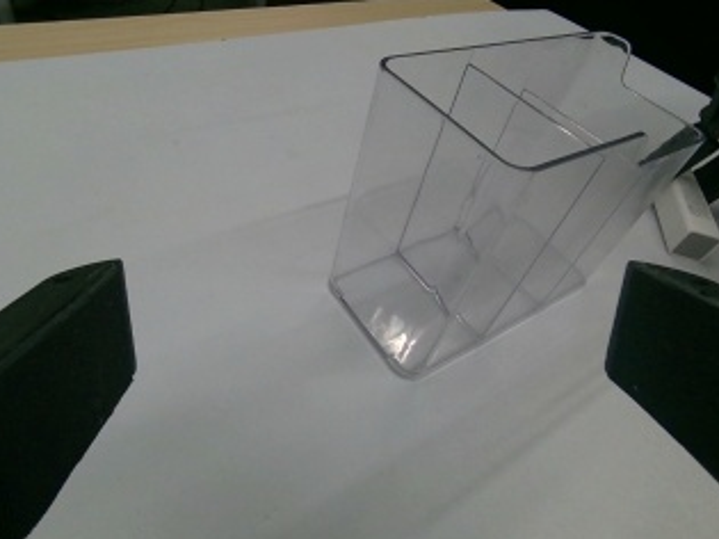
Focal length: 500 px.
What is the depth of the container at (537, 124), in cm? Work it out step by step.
True size ≈ 15.9 cm
Edge pixels: (336, 293), (629, 52)
Apparent size = √((629 - 336)² + (293 - 52)²) = 379 px
Depth = focal length · true size / apparent size = 500 · 15.9 / 379 = 21.0 cm
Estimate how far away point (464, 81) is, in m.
0.178
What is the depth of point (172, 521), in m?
0.148
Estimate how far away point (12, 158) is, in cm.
24.1
